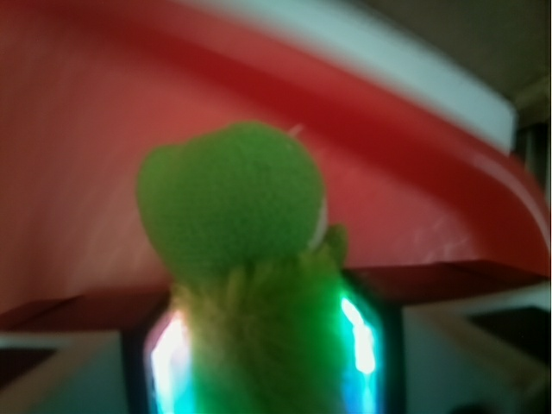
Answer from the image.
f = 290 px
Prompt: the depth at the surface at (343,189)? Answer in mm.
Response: 91 millimeters

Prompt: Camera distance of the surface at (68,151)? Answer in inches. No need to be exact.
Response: 3 inches

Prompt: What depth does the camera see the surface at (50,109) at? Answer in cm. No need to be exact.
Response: 7 centimeters

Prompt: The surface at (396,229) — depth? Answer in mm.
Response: 92 millimeters

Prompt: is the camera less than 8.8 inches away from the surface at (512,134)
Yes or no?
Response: yes

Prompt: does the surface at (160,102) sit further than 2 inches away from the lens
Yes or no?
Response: yes

